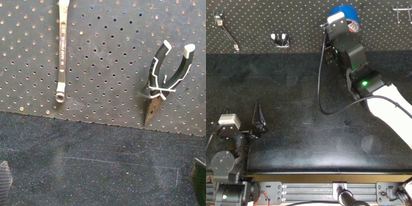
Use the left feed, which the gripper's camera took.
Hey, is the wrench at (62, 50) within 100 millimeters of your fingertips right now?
no
